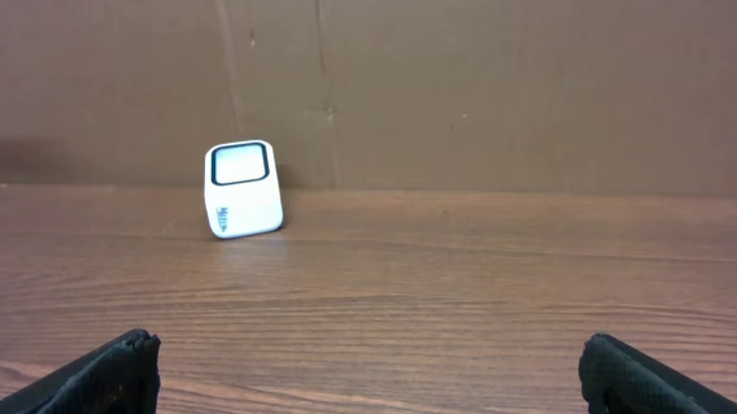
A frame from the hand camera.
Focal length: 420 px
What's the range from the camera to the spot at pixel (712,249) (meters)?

0.449 m.

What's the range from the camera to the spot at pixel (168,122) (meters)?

0.676 m.

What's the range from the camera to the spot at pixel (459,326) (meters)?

0.369 m.

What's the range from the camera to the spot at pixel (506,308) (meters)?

0.386 m.

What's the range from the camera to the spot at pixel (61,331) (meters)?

0.397 m.

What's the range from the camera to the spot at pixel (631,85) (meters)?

0.520 m.

